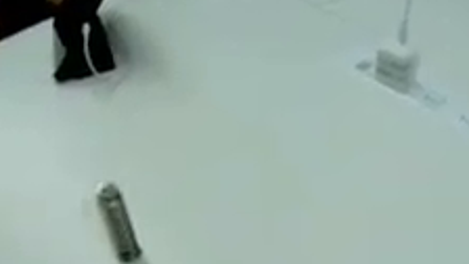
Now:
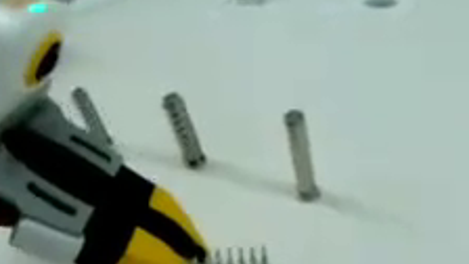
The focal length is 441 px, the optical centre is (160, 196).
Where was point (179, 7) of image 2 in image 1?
[304, 43]
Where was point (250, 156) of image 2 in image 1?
out of view
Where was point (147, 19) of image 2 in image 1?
[260, 45]
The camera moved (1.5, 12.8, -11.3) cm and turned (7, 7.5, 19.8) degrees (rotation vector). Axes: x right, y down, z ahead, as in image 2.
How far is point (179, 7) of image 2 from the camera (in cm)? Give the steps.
Same point in image 1: (304, 43)
Lens distortion: too large to triangulate
Depth by eye ≈ 61.0 cm
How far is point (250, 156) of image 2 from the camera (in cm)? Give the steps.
Same point in image 1: out of view, so can't triangulate
Depth by eye ≈ 30.5 cm
